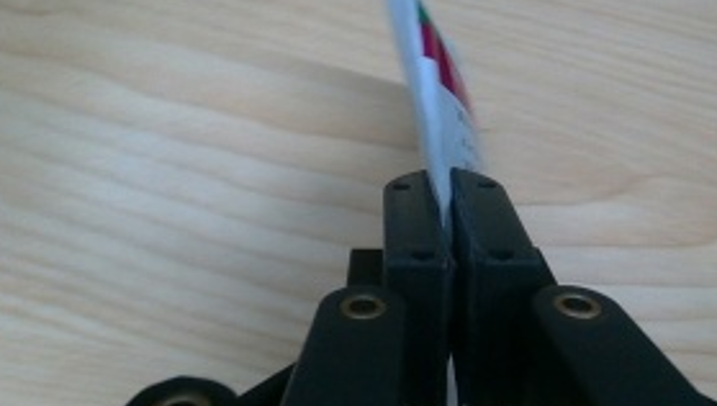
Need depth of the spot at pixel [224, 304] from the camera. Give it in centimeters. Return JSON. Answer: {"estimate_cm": 13.6}
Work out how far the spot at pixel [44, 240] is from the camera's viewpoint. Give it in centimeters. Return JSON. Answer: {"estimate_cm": 13.8}
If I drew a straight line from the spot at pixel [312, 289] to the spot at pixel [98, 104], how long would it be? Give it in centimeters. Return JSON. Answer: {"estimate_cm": 7.9}
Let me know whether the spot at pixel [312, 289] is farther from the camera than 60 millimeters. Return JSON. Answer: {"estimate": true}
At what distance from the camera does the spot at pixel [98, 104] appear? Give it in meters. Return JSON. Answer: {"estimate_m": 0.156}
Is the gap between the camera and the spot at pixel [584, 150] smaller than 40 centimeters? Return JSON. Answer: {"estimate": true}
